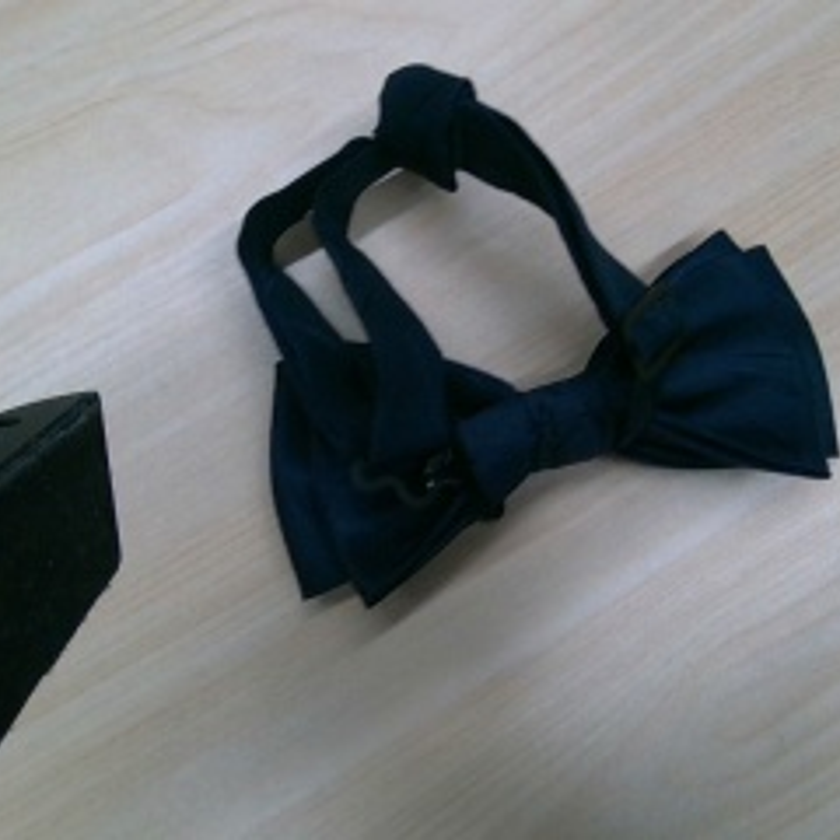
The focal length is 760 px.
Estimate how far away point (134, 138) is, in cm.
16.9
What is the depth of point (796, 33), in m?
0.178
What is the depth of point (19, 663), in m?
0.074
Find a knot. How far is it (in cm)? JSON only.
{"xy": [425, 96], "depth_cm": 14.2}
